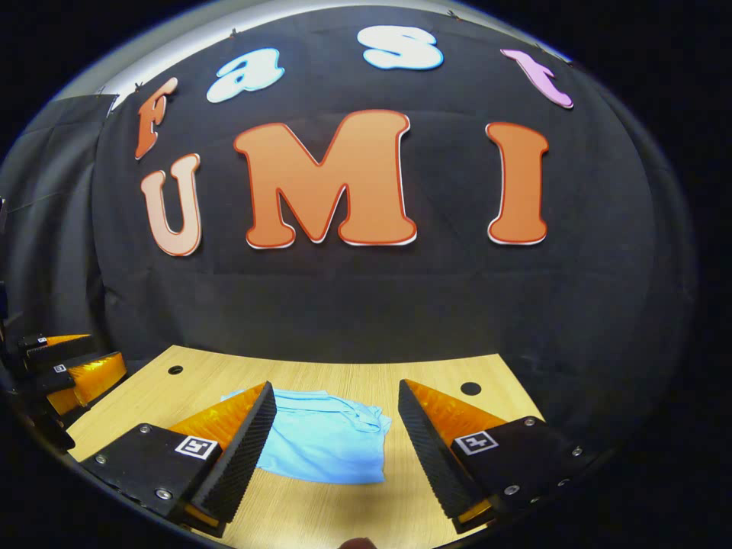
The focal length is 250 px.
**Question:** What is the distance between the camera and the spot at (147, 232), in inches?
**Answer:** Roughly 18.2 inches.

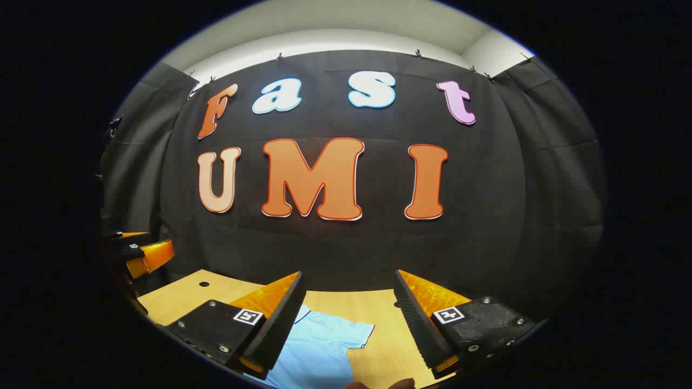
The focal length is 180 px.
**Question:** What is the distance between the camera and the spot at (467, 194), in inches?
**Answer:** Roughly 23.0 inches.

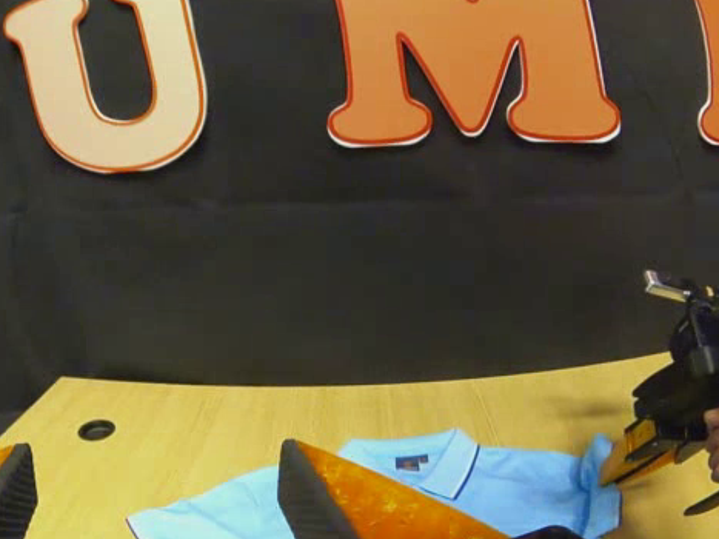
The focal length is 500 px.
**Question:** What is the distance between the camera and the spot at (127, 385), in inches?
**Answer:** Roughly 27.1 inches.

